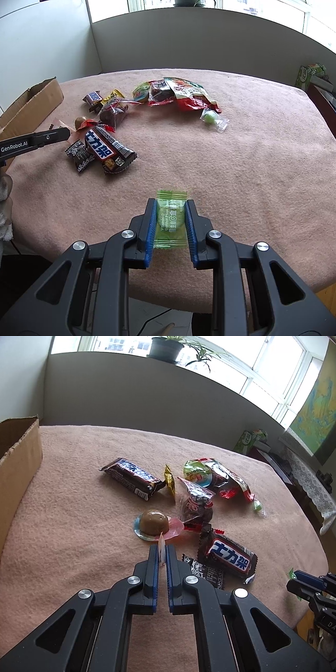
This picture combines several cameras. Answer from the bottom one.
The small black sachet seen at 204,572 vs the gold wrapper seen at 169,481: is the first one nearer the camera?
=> yes
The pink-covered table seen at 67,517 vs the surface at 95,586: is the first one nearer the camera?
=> no
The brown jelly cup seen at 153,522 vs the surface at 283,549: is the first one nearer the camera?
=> yes
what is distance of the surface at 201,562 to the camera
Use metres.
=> 0.140 metres
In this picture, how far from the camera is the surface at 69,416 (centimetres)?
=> 52.7 centimetres
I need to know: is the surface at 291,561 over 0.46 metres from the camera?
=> no
